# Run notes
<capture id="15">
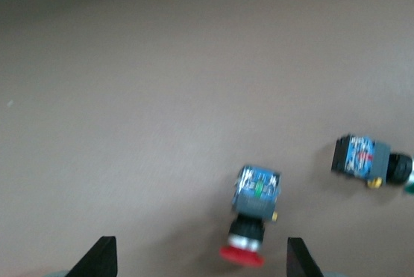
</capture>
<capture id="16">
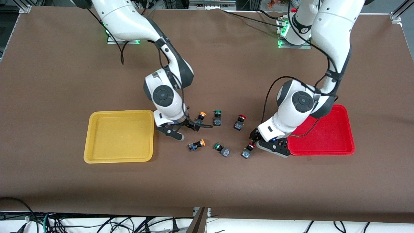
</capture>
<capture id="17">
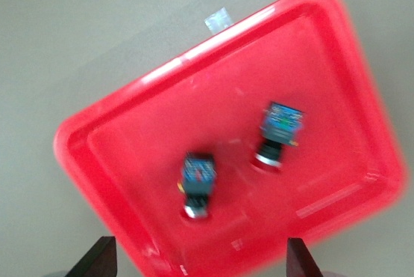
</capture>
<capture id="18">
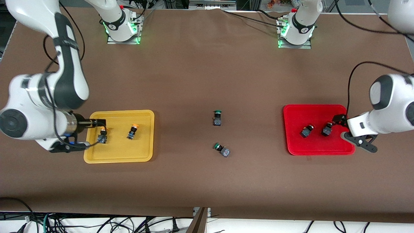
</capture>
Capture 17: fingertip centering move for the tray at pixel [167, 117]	0.050 m to the left and 0.067 m up
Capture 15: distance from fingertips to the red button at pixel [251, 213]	0.086 m
